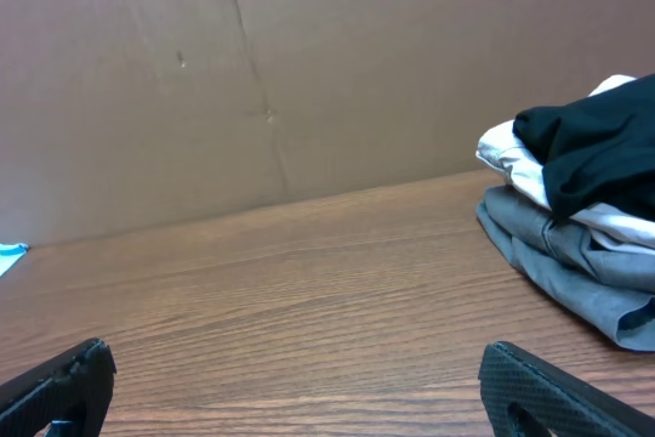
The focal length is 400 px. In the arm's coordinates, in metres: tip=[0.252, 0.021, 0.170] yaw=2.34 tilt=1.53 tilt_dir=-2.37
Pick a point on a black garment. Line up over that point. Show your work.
Black garment: at (608, 141)
Spot straight below the gripper: below the image
Gap right in the image ≈ 0.248 m
Gap up in the image ≈ 0.249 m
Image right, in the arm's axes = (cos(yaw), sin(yaw)) = (cos(2.34), sin(2.34)) = (-0.696, 0.718)
Image up, in the arm's axes = (-sin(yaw), cos(yaw)) = (-0.718, -0.696)
Move = gap right × image right + gap up × image up = 0.248 × (-0.696, 0.718) + 0.249 × (-0.718, -0.696) = (-0.351, 0.005) m
Target = tip + move = (0.252, 0.021) + (-0.351, 0.005) = (-0.099, 0.026) m
Length of the move = √((-0.351)² + 0.005²) = 0.351 m
Already lined up (within 0.02 m)? 0.351 ≥ 0.02, so no
